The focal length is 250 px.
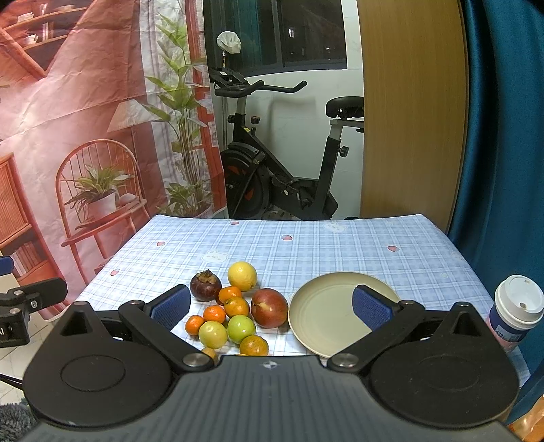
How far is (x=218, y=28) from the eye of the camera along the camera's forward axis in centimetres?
151.8

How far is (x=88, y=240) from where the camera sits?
0.906 m

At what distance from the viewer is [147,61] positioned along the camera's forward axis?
892 mm

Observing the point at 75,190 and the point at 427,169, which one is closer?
the point at 427,169

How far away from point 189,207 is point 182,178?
0.542 ft

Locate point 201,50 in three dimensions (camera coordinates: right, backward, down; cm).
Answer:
(-36.6, -109.5, -93.0)

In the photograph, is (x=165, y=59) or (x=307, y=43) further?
(x=307, y=43)

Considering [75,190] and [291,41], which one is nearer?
[75,190]

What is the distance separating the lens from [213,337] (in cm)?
36.4

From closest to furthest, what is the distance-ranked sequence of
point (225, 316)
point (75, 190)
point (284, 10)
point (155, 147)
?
point (225, 316), point (75, 190), point (155, 147), point (284, 10)

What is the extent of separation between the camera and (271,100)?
4.953 feet

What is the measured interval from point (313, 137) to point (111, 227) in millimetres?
1222

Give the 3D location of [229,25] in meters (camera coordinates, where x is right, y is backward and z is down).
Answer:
(-0.313, -1.534, -1.562)

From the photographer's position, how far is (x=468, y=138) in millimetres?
515

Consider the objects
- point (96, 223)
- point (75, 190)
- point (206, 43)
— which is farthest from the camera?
point (206, 43)

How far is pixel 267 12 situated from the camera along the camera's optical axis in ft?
4.377

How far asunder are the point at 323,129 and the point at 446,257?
3.637 ft

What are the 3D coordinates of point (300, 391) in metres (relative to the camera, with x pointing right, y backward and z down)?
(0.007, -0.047, 0.036)

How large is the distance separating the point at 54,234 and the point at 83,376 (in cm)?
110.1

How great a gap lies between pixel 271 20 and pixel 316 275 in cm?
173.5

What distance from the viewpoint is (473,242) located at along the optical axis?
56.6cm

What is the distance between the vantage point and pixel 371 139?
2.298ft

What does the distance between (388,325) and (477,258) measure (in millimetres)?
715
